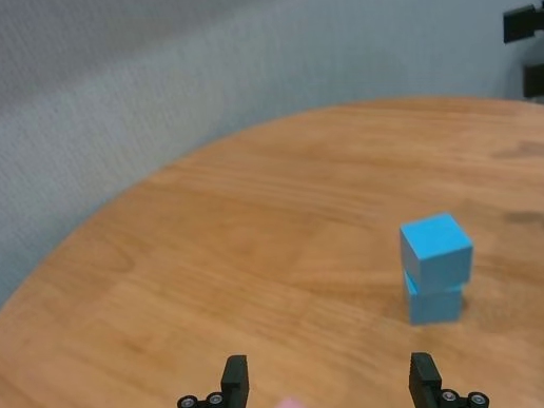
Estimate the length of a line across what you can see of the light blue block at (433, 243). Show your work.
Physical size ≈ 4.1 cm
Opposite edges: (427, 219), (446, 289)
Apparent size = sqrt((446 - 427)^2 + (289 - 219)^2) = 73 px
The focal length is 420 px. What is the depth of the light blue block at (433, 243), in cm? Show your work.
Depth = focal length * physical size / apparent size = 420 * 4.1 / 73 = 23.6 cm
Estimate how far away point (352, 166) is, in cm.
40.1
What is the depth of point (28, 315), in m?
0.34
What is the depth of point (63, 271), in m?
0.37
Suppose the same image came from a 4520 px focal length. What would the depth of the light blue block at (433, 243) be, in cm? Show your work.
Depth = focal length * physical size / apparent size = 4520 * 4.1 / 73 = 253.9 cm
